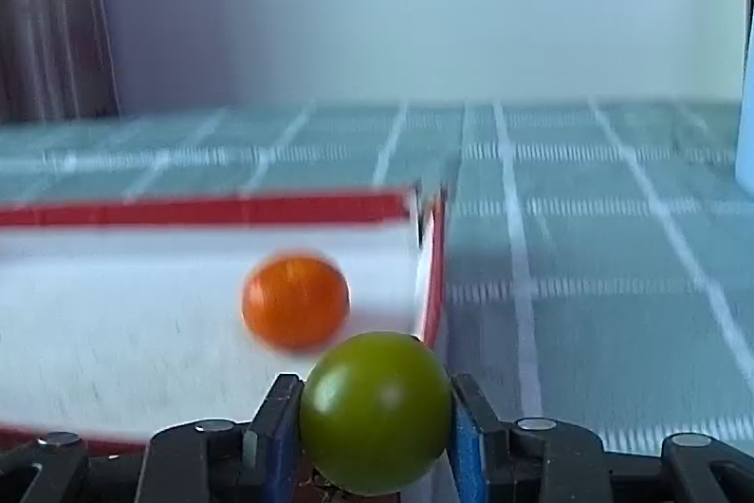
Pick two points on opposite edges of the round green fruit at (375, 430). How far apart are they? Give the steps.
Physical size ≈ 3.1 cm
Edges: (368, 332), (381, 498)
Size in pixels = √((381 - 368)² + (498 - 332)²) = 167 px
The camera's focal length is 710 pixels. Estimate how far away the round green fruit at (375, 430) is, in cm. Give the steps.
Distance = focal length × physical size / size in pixels = 710 × 3.1 / 167 = 13.2 cm
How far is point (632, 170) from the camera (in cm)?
47.6
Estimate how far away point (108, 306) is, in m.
0.339
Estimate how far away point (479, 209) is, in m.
0.430
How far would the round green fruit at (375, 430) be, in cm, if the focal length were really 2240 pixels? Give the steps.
Distance = focal length × physical size / size in pixels = 2240 × 3.1 / 167 = 41.6 cm
